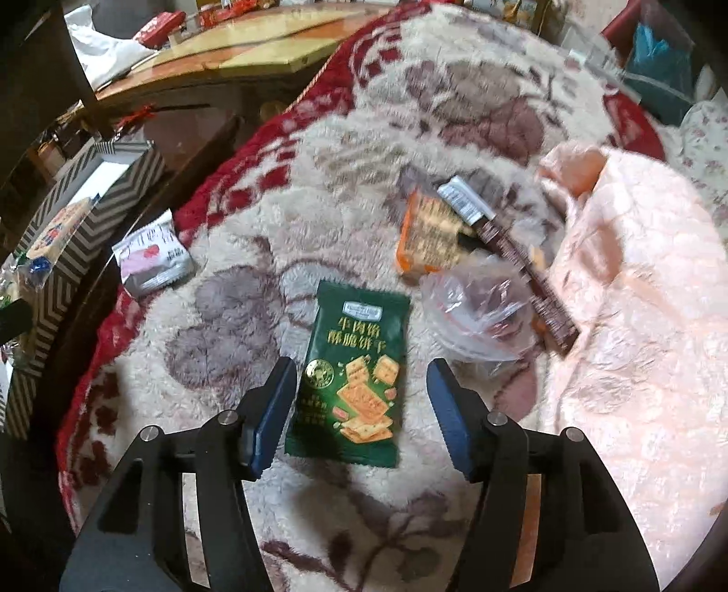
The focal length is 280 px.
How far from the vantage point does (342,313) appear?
149mm

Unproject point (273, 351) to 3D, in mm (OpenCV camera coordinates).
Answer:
(-48, 29, 148)

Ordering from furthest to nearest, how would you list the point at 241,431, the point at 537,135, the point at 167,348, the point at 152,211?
the point at 537,135
the point at 152,211
the point at 167,348
the point at 241,431

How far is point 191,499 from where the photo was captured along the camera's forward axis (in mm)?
109

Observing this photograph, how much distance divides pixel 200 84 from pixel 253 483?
660mm

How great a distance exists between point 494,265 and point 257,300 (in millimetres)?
135

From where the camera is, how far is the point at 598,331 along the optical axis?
0.389ft

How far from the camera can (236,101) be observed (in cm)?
41.8

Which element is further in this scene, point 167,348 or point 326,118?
point 326,118

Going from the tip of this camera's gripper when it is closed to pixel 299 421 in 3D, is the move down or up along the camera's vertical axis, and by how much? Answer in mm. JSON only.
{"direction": "down", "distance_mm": 23}

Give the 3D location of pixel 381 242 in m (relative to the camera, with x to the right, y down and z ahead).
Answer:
(0.014, -0.036, 0.181)

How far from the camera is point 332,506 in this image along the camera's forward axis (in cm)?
11.8

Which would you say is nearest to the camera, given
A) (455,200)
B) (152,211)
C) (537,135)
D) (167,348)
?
(167,348)

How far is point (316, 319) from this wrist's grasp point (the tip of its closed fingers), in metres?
0.040

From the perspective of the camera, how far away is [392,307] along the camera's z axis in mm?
154

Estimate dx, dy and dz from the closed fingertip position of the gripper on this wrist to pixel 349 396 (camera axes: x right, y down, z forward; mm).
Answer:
(-6, 11, 1)

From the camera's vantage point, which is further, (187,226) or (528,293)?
(187,226)

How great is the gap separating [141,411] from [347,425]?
13.8cm

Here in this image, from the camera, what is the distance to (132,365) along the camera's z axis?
143mm

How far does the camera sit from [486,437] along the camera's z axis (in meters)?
0.070

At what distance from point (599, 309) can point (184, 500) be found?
0.939 ft

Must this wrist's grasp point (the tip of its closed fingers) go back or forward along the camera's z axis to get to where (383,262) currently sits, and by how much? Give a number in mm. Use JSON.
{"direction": "forward", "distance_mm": 46}

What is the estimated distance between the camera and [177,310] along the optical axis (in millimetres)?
152

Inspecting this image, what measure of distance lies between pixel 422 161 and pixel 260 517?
0.920 ft

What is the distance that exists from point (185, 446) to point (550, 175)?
0.353 meters

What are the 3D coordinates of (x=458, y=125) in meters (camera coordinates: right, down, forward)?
(0.110, -0.195, 0.258)
